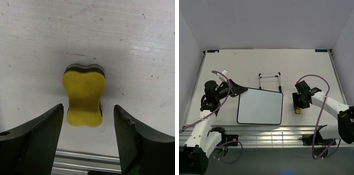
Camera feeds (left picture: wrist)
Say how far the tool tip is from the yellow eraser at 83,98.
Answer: Roughly 1.2 centimetres.
